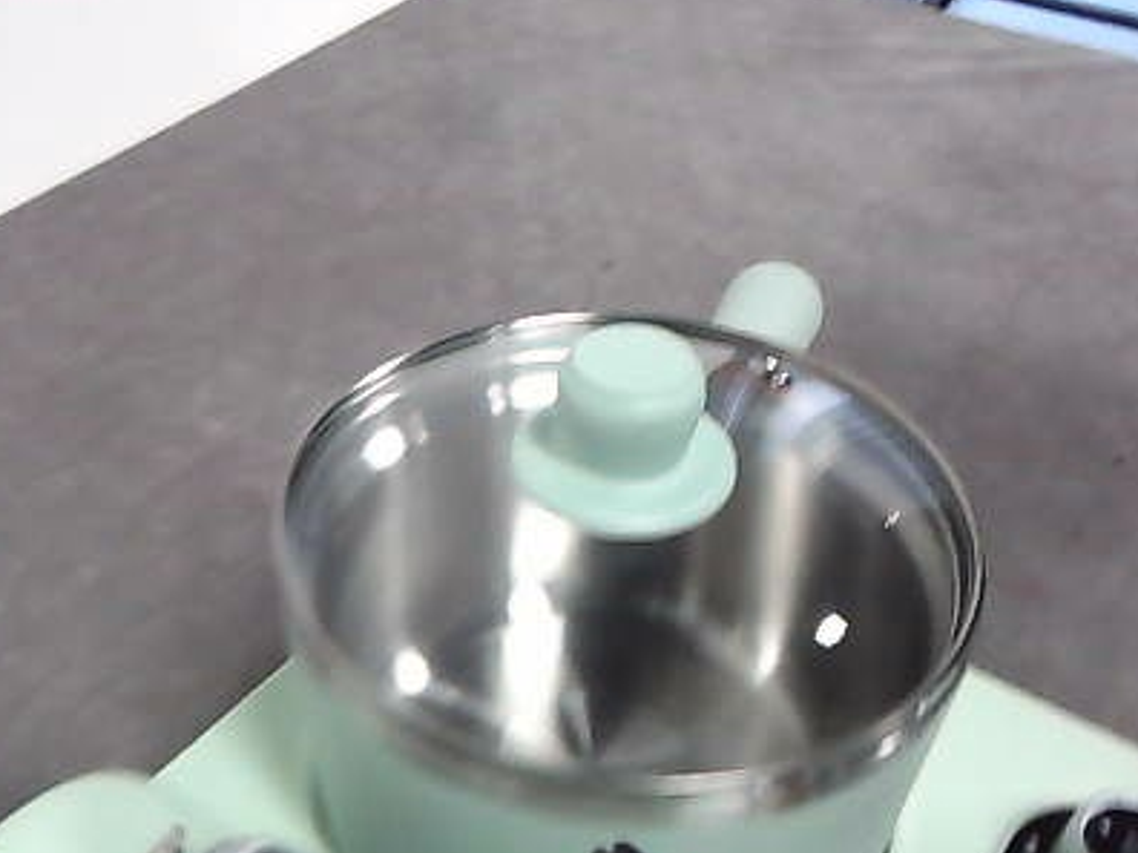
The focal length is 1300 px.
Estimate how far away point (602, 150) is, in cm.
72.4
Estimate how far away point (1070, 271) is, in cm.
62.1
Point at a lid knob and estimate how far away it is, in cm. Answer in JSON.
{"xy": [627, 460], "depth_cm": 27.4}
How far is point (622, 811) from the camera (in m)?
0.25
